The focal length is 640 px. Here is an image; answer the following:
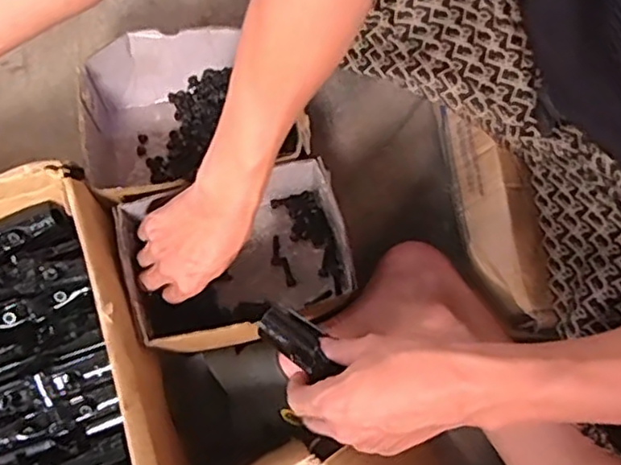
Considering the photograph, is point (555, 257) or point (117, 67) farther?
point (117, 67)

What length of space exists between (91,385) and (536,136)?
412 millimetres

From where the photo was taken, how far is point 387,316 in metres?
0.547

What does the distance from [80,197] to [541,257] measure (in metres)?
0.385

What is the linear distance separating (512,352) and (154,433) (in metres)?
0.276

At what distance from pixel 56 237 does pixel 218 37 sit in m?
0.249

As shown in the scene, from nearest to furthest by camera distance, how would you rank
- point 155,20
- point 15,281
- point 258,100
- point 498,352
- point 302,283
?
point 498,352 → point 258,100 → point 15,281 → point 302,283 → point 155,20

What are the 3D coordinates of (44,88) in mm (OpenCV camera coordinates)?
(-296, -160, 701)

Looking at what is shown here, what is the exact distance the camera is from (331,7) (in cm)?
41.0

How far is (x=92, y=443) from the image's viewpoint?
54.5cm

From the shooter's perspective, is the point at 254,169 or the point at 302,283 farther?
the point at 302,283

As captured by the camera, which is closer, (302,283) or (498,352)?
(498,352)

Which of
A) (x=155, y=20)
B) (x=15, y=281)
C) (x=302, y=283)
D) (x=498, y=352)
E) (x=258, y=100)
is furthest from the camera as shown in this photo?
(x=155, y=20)

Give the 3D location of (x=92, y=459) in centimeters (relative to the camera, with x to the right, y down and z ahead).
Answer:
(-18.5, 19.3, 53.4)

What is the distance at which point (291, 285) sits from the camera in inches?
25.42

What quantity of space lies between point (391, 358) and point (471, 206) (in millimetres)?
219

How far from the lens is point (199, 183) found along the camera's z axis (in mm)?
541

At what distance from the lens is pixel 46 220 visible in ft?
1.925

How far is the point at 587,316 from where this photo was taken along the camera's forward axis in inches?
17.60

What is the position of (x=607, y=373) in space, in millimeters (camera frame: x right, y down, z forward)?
(164, 78, 363)

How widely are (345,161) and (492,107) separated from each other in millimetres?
225

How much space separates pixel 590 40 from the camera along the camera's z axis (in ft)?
1.300

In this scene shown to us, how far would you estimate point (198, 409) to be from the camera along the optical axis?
586 millimetres
